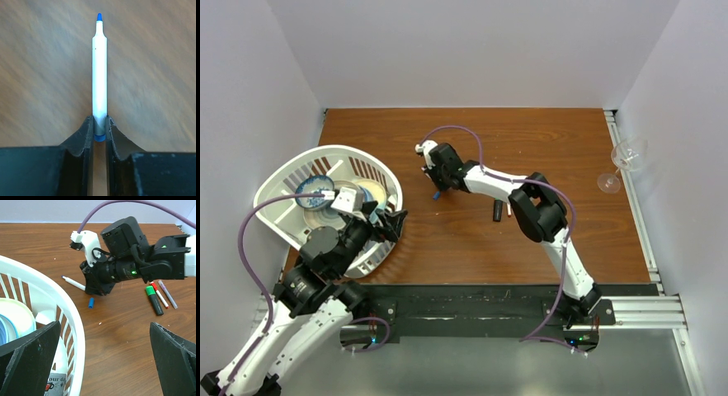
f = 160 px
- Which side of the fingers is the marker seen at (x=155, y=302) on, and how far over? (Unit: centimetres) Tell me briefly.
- Should be 14.5 centimeters to the right.
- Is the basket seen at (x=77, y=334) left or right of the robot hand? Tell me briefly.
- Left for the basket seen at (x=77, y=334).
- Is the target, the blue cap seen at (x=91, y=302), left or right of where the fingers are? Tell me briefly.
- It's left for the blue cap seen at (x=91, y=302).
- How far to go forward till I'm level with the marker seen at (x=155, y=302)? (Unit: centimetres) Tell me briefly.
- Looks like 25.1 centimeters.
